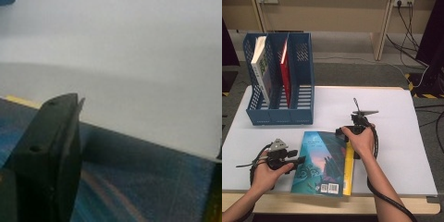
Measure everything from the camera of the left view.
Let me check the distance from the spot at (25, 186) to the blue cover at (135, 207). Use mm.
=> Estimated: 36 millimetres.
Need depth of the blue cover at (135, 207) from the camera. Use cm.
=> Close to 9.6 centimetres.
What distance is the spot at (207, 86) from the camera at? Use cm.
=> The depth is 12.5 centimetres.
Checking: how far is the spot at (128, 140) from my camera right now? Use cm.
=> The camera is 10.0 centimetres from the spot at (128, 140).
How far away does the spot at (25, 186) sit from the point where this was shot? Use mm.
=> Close to 72 millimetres.
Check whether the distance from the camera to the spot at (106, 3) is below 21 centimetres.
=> Yes.
